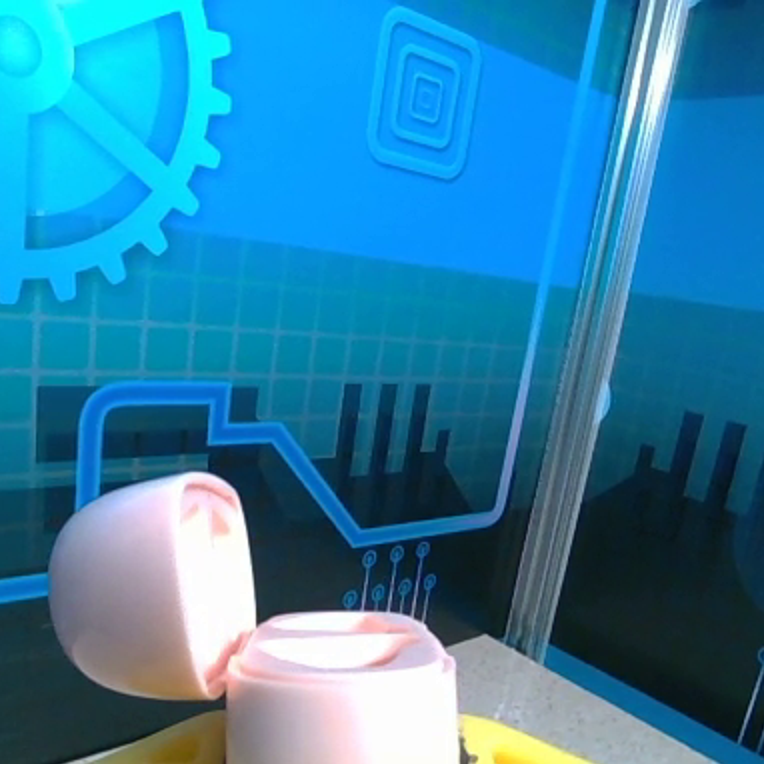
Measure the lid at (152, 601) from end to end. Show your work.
Actual size ≈ 2.2 cm
Edge pixels: (152, 481), (152, 697)
Size in the image = 697 - 481 = 216 px
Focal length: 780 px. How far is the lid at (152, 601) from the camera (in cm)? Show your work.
Depth = focal length * actual size / size in the image = 780 * 2.2 / 216 = 7.9 cm
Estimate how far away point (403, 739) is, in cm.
6.4
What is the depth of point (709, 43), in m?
0.74
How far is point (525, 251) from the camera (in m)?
0.77
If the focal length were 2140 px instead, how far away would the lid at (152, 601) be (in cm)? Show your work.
Depth = focal length * actual size / size in the image = 2140 * 2.2 / 216 = 21.8 cm
